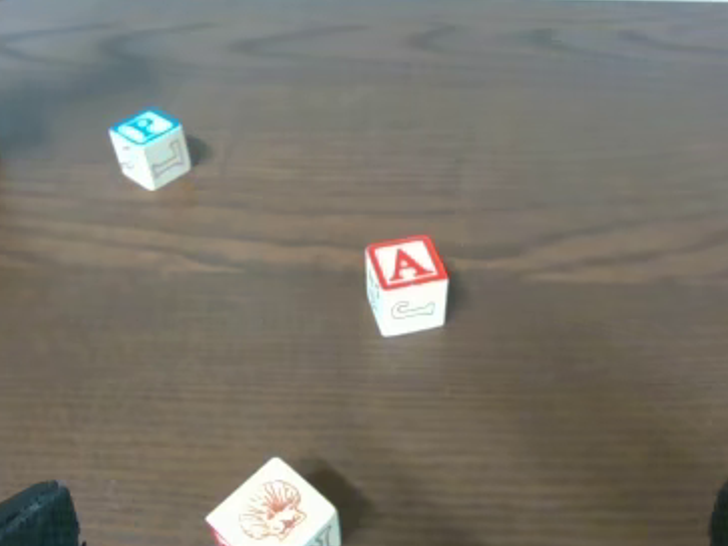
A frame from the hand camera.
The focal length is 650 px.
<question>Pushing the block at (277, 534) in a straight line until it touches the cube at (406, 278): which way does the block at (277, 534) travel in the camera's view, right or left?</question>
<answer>right</answer>
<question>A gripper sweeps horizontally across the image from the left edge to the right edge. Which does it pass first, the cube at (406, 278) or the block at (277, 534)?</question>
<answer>the block</answer>
